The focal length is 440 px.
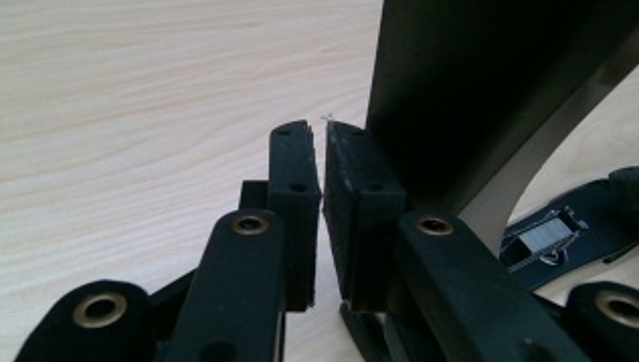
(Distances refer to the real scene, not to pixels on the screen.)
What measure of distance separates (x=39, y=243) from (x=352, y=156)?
0.731 feet

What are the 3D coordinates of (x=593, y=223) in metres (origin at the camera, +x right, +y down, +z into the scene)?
(0.181, 0.028, 0.305)

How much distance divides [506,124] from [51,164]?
0.923 feet

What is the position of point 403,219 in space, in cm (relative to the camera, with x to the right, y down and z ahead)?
(1.5, 0.7, 8.1)

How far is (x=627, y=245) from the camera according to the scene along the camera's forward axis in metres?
0.30

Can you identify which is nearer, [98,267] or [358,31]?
[98,267]

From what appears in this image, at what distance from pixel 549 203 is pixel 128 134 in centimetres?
29.7

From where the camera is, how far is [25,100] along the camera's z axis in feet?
0.98

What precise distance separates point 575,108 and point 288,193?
51 millimetres

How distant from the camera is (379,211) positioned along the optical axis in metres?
0.08

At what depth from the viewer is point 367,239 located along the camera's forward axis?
87mm

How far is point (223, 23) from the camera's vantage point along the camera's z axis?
0.39m

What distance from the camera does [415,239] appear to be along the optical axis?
0.07m

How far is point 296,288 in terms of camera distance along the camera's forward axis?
8.7 cm

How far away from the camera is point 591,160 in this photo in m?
0.37

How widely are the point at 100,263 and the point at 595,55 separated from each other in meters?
0.25

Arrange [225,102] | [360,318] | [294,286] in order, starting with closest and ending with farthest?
[294,286], [360,318], [225,102]

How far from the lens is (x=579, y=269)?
11.79 inches

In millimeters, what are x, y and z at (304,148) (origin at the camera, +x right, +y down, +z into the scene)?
(-4, -7, 101)

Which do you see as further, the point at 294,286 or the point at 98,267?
the point at 98,267

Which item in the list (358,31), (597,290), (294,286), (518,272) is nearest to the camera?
(597,290)

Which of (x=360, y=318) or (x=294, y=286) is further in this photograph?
(x=360, y=318)

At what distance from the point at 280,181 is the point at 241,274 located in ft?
0.09
